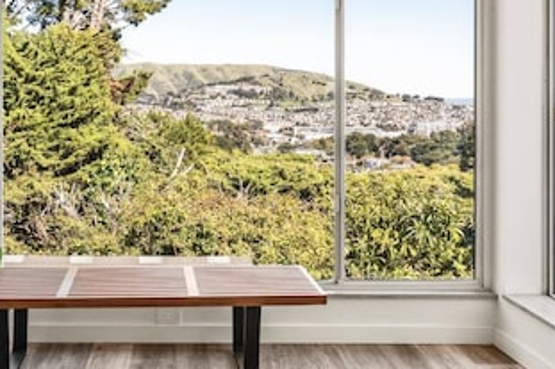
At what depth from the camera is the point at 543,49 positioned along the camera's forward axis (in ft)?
13.1

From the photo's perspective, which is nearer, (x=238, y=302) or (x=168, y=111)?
(x=238, y=302)

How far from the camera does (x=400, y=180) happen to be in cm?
428

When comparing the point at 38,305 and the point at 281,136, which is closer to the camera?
the point at 38,305

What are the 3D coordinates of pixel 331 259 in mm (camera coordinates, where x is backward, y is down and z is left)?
(-4264, 397, -278)

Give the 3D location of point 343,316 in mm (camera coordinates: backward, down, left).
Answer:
(-4177, 683, -333)

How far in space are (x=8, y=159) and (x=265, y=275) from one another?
152 cm

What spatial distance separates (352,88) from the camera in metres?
4.19

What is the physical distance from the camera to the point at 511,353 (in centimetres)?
403

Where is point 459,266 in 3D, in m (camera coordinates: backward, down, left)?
(-4.34, 0.43, -0.96)

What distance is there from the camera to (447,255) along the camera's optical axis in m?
4.33

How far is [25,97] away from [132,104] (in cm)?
58

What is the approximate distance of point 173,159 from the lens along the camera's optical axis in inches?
163

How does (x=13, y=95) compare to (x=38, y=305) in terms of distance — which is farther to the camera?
(x=13, y=95)

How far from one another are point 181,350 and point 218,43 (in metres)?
1.62

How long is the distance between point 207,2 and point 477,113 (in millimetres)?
1560

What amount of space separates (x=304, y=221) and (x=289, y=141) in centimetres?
44

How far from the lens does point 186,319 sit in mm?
4035

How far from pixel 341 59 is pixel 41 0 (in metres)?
1.65

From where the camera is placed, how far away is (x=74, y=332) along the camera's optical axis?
3.97 metres

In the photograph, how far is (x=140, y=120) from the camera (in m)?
4.09
